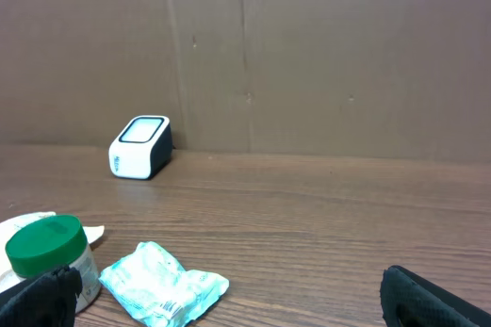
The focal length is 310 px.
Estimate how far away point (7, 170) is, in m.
0.67
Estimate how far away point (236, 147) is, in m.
0.66
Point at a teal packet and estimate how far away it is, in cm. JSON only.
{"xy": [166, 295], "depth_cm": 29.3}
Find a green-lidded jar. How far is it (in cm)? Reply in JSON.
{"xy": [48, 245], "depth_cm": 27.8}
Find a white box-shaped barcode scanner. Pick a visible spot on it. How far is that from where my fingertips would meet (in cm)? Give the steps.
Where the fingertips would meet: pixel (235, 280), depth ≈ 9.5 cm
White box-shaped barcode scanner: pixel (140, 147), depth ≈ 55.6 cm
Ahead = object depth - fingertip depth = 55.6 - 9.5 = 46.1 cm
Right of the fingertips ≈ -17.2 cm
Down from the fingertips ≈ -7.3 cm
Straight-line distance = √(ahead² + right² + down²) = √(46.1² + (-17.2)² + (-7.3)²) = 49.7 cm
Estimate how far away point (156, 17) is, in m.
0.59
